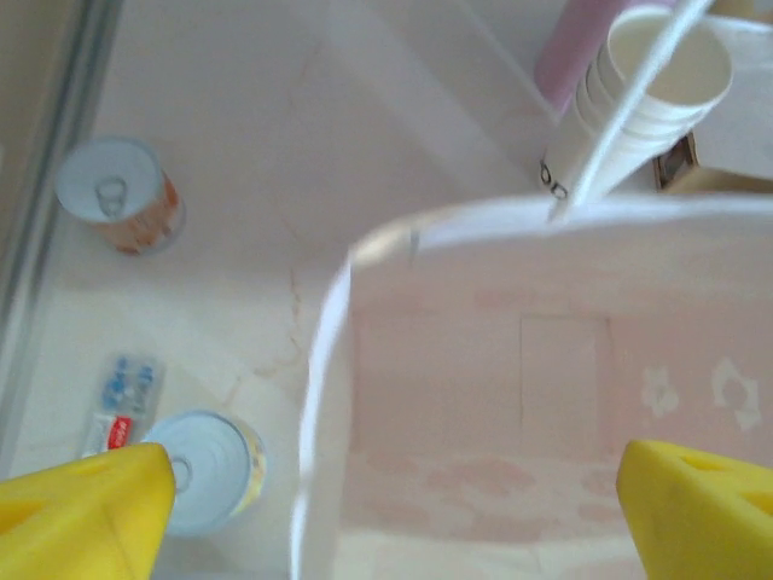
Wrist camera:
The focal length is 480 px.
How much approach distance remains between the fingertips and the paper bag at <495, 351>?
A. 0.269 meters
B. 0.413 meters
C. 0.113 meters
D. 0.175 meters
A
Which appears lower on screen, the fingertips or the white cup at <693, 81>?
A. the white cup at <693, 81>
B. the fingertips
B
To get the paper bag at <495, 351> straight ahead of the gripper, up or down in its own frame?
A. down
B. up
A
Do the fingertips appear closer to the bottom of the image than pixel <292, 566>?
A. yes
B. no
B
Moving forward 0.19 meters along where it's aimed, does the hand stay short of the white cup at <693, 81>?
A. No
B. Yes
B
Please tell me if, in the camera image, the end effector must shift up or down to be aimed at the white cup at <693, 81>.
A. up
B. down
A
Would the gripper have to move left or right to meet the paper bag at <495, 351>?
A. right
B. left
A
